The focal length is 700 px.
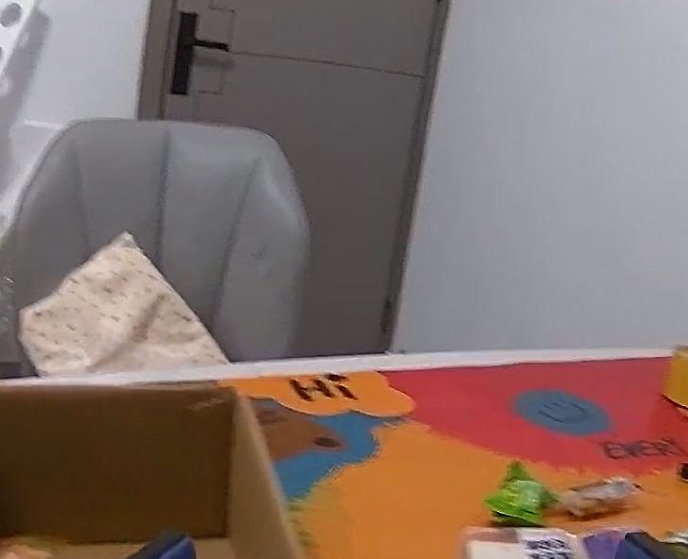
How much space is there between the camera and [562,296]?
152.6cm

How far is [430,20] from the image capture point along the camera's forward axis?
206.4 centimetres

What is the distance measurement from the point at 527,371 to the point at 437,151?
1.478m

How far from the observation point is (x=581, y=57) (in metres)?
1.467

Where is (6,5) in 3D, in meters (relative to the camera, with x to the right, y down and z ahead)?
(-0.891, -0.742, 1.598)

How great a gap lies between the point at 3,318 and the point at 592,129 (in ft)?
4.971

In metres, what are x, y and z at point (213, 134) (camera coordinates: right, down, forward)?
(-0.221, -0.247, 1.161)

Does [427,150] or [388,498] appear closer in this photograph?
[388,498]

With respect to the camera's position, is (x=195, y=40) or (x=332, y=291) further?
(x=332, y=291)

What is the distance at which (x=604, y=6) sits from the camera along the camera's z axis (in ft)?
4.560

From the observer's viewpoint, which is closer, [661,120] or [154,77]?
[661,120]

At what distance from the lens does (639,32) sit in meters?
1.291

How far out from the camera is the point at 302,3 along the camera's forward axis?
1920 millimetres

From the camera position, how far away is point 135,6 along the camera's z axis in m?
1.765

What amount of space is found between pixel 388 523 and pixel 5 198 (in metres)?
1.671

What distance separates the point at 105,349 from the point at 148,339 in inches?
2.75

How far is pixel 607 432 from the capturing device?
0.585 metres
